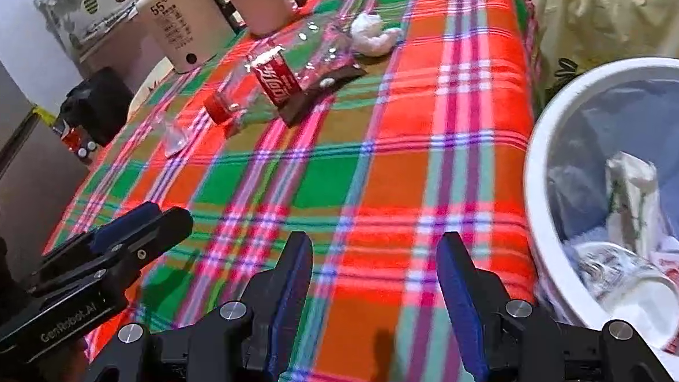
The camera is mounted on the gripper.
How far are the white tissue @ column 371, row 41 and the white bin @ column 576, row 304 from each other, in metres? 0.276 metres
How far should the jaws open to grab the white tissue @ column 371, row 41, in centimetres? 4.5 centimetres
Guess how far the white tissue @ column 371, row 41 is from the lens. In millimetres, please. 325 millimetres
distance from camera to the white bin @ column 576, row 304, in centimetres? 13.3 centimetres
